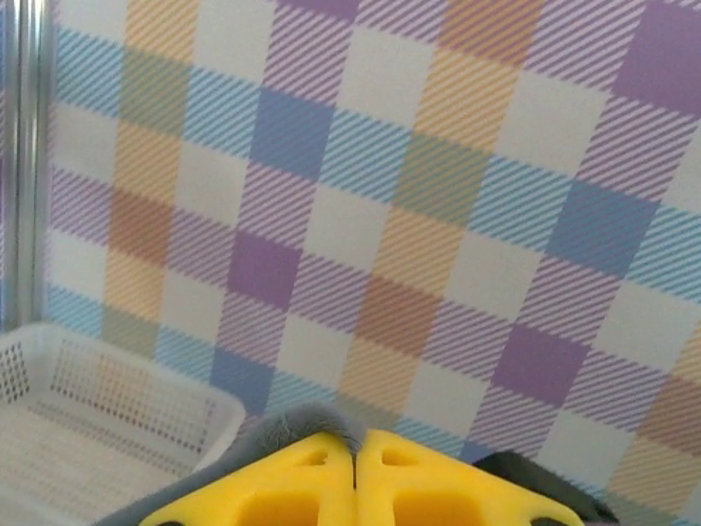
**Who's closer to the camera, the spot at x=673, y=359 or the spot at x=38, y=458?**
the spot at x=673, y=359

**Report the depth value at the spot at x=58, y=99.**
682 millimeters

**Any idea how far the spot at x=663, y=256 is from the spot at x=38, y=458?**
776 millimeters

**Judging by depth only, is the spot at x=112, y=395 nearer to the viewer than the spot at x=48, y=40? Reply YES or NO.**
NO

